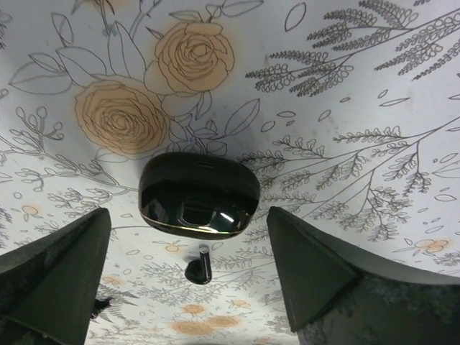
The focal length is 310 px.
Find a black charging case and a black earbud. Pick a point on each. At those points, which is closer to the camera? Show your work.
Black charging case: pixel (199, 188), depth ≈ 12.5 cm
Black earbud: pixel (199, 274), depth ≈ 20.4 cm
Depths: 12.5 < 20.4
Closer to the camera: black charging case
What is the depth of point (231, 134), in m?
0.129
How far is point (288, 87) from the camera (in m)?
0.111
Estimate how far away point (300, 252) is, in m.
0.105
